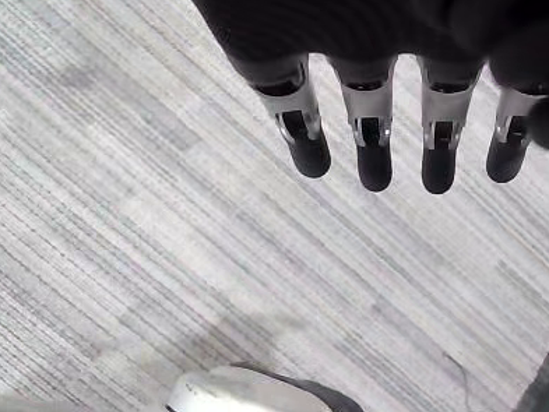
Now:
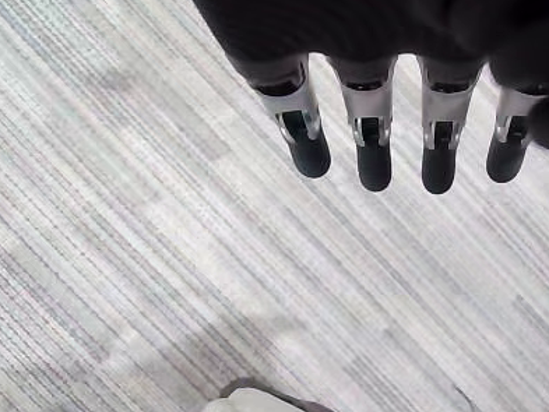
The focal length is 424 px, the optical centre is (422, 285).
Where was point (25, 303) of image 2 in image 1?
[11, 308]
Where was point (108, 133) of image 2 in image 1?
[74, 131]
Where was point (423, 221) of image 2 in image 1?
[402, 195]
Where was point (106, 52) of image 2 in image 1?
[63, 49]
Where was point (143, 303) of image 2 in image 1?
[129, 298]
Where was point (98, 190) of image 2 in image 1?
[71, 190]
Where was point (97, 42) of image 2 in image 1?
[52, 39]
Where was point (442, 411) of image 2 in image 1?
[434, 378]
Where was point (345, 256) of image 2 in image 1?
[326, 236]
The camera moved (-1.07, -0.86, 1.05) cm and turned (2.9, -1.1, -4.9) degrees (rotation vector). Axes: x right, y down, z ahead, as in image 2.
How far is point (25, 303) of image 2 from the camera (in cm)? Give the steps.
In image 1: (11, 308)
Lens distortion: small
With the camera's turn undone = (11, 308) rotated by (-2.9, 1.1, 4.9) degrees = (24, 295)
Shift in y = 295 - 303 = -8 px, too small to triangulate
Depth by eye: about 45.8 cm
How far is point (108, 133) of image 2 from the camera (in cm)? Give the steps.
In image 1: (74, 131)
Lens distortion: small
With the camera's turn undone = (74, 131) rotated by (-2.9, 1.1, 4.9) degrees = (107, 129)
Shift in y = 129 - 133 = -4 px, too small to triangulate
Depth by eye: about 52.6 cm
